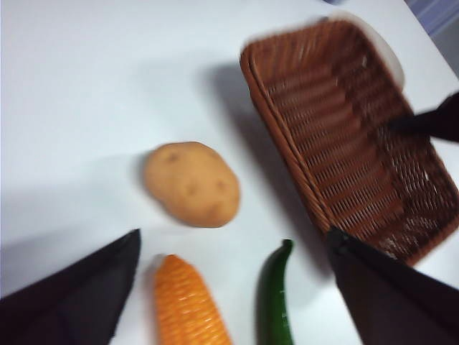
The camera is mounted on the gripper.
Input: To carry something from the potato over to the cucumber, which direction in the camera image does the arm travel, left or right?
Output: right
Input: Leave the rightmost of the two items and take the other. Which one gets taken, the cucumber or the corn?
Output: the corn
